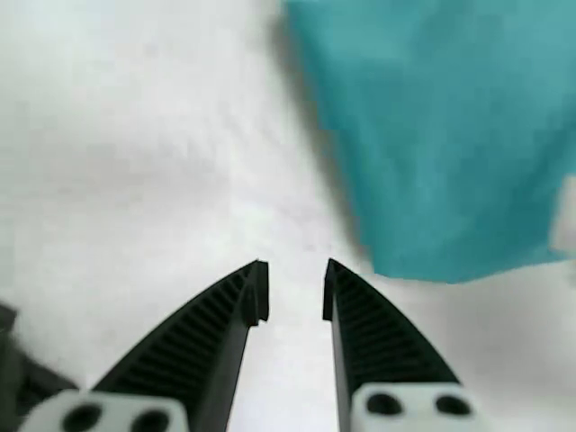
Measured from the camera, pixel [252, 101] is 16 centimeters away.
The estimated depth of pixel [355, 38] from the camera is 15 centimeters.
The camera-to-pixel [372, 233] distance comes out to 18 centimeters.
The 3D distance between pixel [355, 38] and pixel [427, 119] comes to 4 centimeters.
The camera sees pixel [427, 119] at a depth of 16 centimeters.
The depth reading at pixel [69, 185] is 18 centimeters.
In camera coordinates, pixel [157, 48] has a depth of 16 centimeters.
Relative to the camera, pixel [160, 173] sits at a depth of 17 centimeters.
